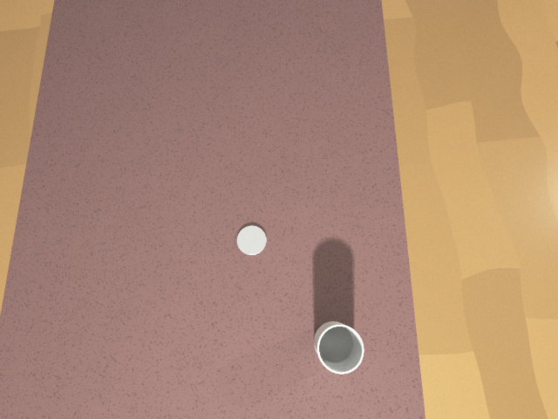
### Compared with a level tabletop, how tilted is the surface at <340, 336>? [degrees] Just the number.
0

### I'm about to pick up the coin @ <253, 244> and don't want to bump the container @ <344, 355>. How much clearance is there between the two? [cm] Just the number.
7.8

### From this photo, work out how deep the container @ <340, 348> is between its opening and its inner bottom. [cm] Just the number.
3.7

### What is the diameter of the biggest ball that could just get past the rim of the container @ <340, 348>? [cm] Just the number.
3.0

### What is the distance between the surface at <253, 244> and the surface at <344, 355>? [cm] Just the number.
11.5

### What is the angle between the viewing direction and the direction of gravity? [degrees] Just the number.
14

